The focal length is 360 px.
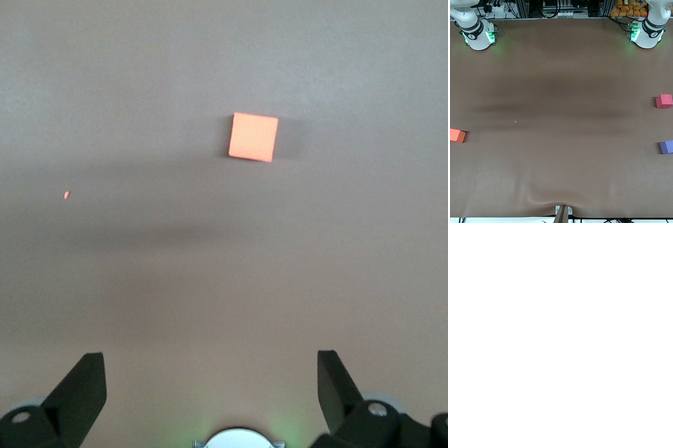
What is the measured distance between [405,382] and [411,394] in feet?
0.096

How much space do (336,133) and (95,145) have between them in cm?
37.2

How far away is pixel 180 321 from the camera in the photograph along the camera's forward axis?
650 mm

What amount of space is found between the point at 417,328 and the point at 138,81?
62.2 centimetres

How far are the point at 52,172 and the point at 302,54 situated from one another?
1.394ft

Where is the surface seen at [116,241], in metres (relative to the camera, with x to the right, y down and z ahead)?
(-0.180, 0.031, 0.614)

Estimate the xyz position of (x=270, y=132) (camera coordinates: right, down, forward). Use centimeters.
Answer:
(6.4, -12.6, 49.4)

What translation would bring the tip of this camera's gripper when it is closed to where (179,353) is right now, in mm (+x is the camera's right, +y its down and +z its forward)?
(-76, 179, 506)

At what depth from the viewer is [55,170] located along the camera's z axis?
58.5cm

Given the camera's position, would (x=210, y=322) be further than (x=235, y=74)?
Yes

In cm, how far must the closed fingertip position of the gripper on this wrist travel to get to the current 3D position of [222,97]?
44.9

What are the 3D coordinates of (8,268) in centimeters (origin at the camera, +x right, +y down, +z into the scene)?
(-37.6, 7.8, 64.0)

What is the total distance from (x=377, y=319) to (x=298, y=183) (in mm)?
285

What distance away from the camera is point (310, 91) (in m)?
0.528

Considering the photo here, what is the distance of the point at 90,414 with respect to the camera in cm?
13.5

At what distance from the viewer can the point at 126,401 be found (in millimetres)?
709

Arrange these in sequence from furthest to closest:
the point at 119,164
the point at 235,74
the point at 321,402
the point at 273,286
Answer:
1. the point at 273,286
2. the point at 119,164
3. the point at 235,74
4. the point at 321,402

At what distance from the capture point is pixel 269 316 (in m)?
0.636

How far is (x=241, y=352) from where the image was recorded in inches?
26.02

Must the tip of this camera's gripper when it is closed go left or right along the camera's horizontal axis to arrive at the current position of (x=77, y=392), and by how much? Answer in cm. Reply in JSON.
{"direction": "left", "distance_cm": 4.5}

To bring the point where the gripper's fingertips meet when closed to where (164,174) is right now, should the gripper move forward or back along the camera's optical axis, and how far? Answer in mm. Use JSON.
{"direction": "forward", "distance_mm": 413}

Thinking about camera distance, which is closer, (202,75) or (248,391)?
(202,75)

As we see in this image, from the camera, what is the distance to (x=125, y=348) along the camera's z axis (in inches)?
26.53

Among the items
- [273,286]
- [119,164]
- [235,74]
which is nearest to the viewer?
[235,74]

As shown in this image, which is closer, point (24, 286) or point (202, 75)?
point (202, 75)

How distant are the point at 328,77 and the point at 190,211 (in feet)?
0.962

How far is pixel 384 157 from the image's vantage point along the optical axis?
546mm
